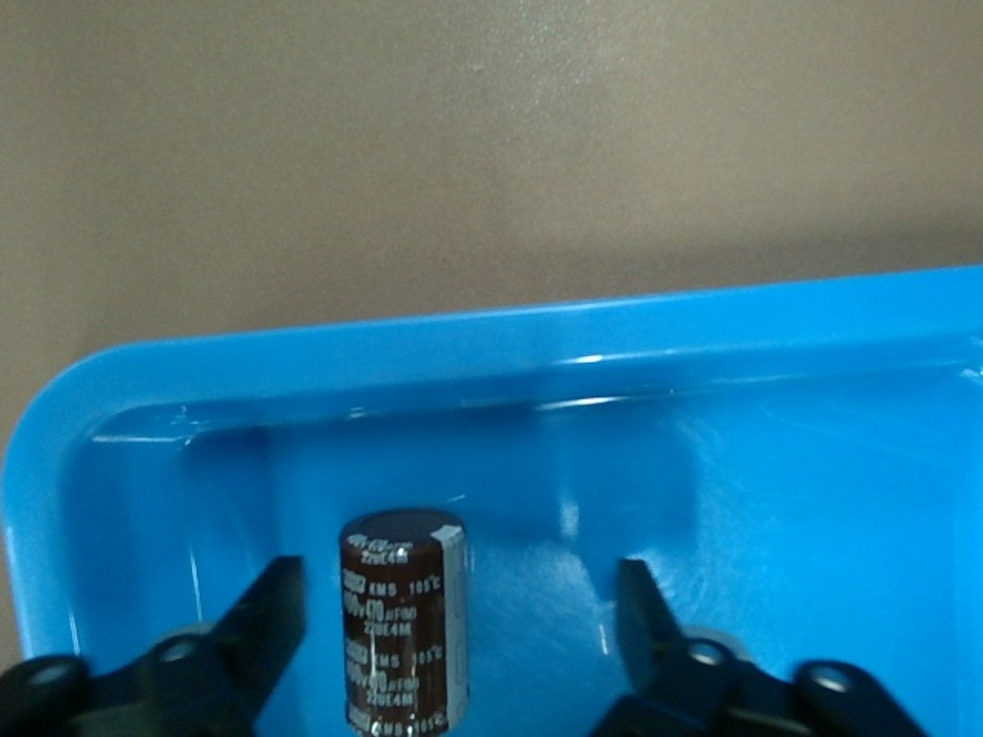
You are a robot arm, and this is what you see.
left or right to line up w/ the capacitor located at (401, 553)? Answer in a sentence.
The capacitor located at (401, 553) lies to the gripper's left.
